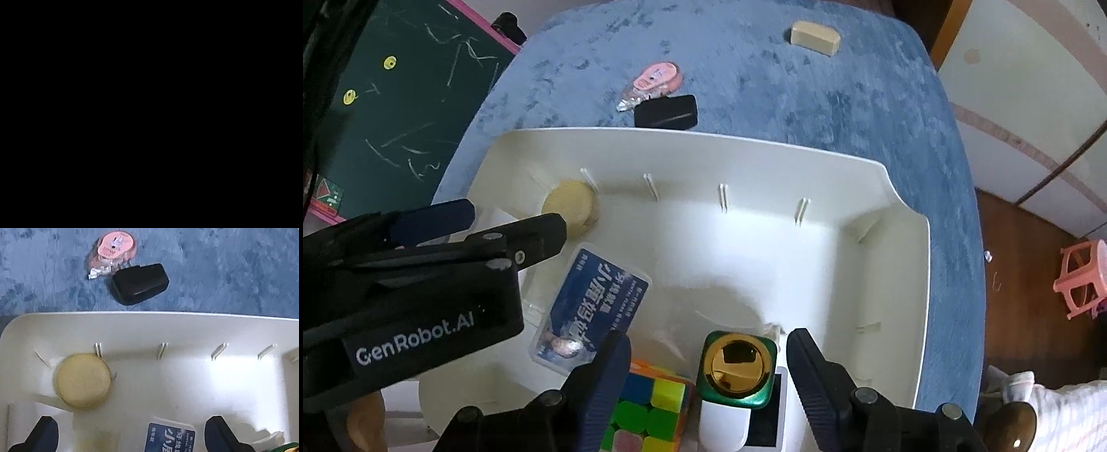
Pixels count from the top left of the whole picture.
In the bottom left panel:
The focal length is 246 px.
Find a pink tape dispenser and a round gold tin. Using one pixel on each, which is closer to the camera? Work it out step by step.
Pink tape dispenser: pixel (115, 249), depth: about 26.6 cm
Round gold tin: pixel (83, 386), depth: about 21.2 cm
Compare the depths: 21.2 < 26.6
Closer to the camera: round gold tin
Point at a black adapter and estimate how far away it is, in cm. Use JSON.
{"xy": [139, 283], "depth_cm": 24.6}
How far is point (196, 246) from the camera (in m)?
0.294
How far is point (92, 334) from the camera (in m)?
0.190
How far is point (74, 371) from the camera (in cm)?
21.6
